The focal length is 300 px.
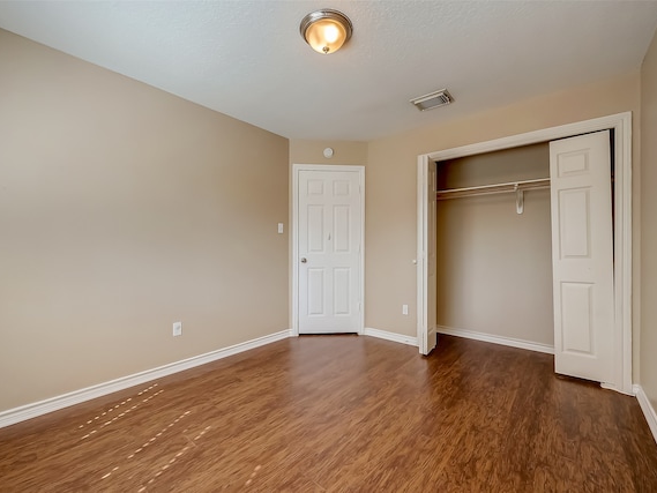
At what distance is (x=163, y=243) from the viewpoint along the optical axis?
8.09 feet

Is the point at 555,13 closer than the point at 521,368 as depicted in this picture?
Yes

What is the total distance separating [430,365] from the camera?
2.75 metres

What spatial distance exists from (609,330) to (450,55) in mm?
2338

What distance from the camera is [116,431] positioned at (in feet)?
5.72

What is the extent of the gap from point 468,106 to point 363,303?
236 cm

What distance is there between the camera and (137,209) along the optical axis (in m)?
2.31

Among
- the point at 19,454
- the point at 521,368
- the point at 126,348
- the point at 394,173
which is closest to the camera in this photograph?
the point at 19,454

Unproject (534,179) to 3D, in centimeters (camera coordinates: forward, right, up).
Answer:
(310, 212, 69)

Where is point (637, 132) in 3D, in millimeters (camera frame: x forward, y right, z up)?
(2160, 2204, 816)

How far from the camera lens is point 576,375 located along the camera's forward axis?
2428mm

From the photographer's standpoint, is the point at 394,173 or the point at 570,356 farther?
the point at 394,173

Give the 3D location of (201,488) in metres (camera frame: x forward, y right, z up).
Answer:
(1.34, -0.59, -1.11)

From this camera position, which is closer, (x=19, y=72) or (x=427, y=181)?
(x=19, y=72)

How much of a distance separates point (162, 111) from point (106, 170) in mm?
695

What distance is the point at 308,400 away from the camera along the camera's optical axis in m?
2.12

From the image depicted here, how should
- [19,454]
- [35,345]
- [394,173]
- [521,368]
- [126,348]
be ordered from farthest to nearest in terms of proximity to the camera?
[394,173]
[521,368]
[126,348]
[35,345]
[19,454]

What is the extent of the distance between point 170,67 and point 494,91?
8.37 feet

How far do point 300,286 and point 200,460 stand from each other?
7.21ft

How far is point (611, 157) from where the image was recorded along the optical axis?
2.43 m

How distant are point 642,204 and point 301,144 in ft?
10.1

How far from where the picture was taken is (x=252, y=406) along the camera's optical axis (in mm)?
2023

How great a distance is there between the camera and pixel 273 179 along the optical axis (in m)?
3.42
